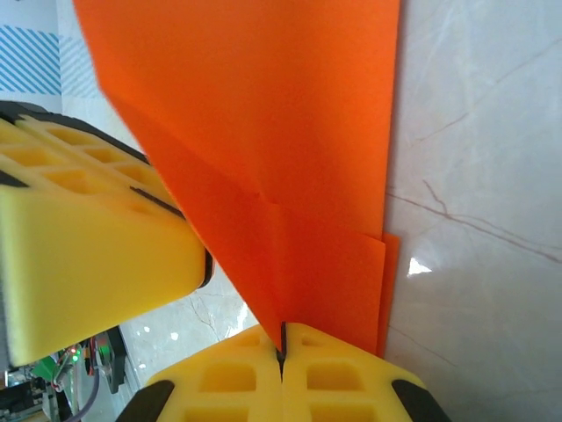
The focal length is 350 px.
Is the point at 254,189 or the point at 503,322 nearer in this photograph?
the point at 503,322

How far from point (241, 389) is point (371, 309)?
3.3 centimetres

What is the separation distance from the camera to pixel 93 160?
87 millimetres

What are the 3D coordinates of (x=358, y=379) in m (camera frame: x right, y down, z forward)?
(0.016, 0.032, 0.066)

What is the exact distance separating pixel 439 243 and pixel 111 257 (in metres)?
0.064

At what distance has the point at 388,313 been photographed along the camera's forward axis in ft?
0.250

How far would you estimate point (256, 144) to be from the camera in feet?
0.270

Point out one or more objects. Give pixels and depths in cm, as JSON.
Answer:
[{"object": "marbled table", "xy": [474, 176], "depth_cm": 5.9}]

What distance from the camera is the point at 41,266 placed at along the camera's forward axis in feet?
0.205

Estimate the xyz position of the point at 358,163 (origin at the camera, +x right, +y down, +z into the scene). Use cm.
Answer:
(1.8, -1.0, 7.5)

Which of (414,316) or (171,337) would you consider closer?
(414,316)

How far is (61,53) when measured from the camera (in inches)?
17.13

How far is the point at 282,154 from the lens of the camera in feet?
0.268

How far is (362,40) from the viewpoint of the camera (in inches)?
2.75

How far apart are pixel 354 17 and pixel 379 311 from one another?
0.063 meters

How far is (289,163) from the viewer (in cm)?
8.2

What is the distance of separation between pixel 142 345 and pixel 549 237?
0.268 meters

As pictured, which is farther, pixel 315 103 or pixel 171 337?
pixel 171 337
